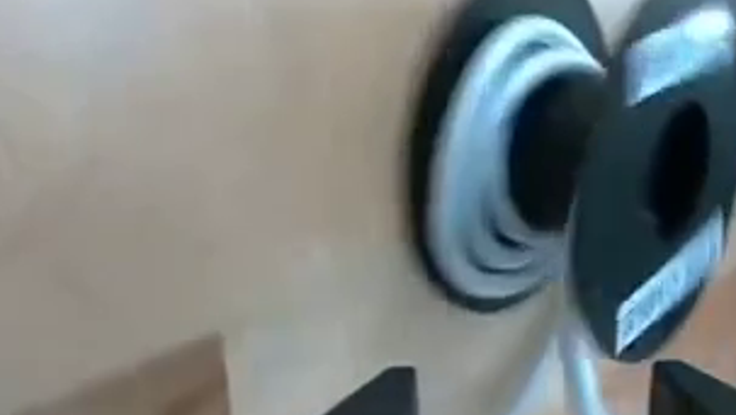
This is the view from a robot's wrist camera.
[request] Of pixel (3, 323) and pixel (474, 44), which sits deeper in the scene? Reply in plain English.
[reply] Depth comparison of pixel (3, 323) and pixel (474, 44): the farther is pixel (474, 44).
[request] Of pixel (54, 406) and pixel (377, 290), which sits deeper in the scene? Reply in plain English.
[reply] Depth comparison of pixel (54, 406) and pixel (377, 290): the farther is pixel (377, 290).
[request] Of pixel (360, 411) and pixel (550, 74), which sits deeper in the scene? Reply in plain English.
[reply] Depth comparison of pixel (360, 411) and pixel (550, 74): the farther is pixel (550, 74).
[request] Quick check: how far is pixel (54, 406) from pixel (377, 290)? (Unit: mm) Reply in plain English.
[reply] The direct distance between pixel (54, 406) and pixel (377, 290) works out to 55 millimetres.
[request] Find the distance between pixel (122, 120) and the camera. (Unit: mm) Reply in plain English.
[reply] Pixel (122, 120) appears at a camera distance of 96 millimetres.
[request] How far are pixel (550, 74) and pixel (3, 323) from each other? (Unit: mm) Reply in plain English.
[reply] From pixel (550, 74) to pixel (3, 323) it is 101 millimetres.
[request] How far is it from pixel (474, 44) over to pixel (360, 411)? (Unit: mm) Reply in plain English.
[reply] Measured in 3D, the distance from pixel (474, 44) to pixel (360, 411) is 78 millimetres.
